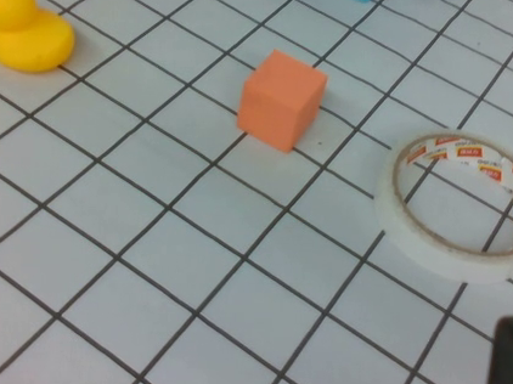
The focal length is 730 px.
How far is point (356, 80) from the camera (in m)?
0.472
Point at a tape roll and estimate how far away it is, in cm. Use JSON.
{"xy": [457, 263], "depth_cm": 37.9}
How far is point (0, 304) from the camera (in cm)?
34.0
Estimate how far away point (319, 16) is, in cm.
50.8
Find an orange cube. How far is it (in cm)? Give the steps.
Location: (285, 89)
Edges: (260, 140), (299, 61)
Size in the image = sqrt((299 - 260)^2 + (140 - 61)^2) = 88 px
Actual size ≈ 5.0 cm
Depth = focal length * actual size / size in the image = 730 * 5.0 / 88 = 41.5 cm
